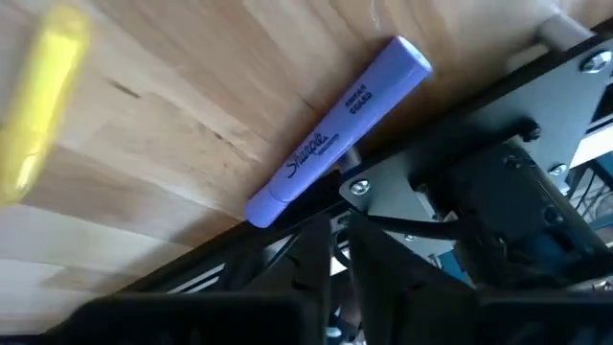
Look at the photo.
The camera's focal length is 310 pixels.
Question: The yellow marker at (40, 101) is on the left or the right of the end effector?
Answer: Left.

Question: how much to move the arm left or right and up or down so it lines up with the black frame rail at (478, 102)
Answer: Right 2.5 inches and up 1.5 inches.

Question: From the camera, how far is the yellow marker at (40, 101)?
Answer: Around 3.7 inches.

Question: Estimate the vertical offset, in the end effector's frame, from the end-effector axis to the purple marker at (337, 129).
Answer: Up 1.0 inches.

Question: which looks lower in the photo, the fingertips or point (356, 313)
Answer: Point (356, 313).

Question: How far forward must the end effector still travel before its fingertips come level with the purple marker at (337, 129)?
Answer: Around 1.4 inches.

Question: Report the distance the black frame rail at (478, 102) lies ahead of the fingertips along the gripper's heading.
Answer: Around 1.7 inches.

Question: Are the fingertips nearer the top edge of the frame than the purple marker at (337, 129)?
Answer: No.

